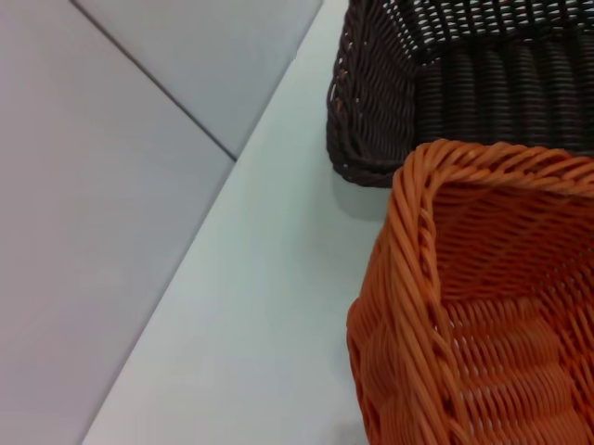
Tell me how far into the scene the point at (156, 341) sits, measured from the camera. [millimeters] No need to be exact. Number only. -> 521
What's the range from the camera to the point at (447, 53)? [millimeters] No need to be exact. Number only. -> 486
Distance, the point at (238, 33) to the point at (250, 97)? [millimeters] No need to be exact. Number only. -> 65
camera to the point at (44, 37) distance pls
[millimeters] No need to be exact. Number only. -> 356
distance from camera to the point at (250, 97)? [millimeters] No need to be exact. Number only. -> 556
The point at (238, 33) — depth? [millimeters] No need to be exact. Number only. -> 511
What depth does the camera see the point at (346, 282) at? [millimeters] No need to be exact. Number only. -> 469
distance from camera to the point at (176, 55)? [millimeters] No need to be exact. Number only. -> 456
